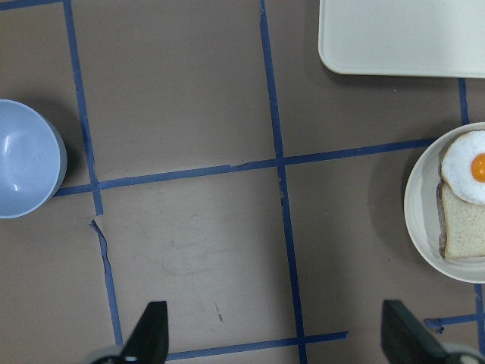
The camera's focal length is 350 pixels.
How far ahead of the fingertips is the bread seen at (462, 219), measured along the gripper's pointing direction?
Estimated 0.277 meters.
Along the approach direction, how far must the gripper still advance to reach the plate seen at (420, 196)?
Around 0.289 meters forward.
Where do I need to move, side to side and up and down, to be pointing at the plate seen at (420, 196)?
0.208 meters to the right and 0.008 meters up should do it.
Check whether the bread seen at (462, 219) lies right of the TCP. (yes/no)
Yes.
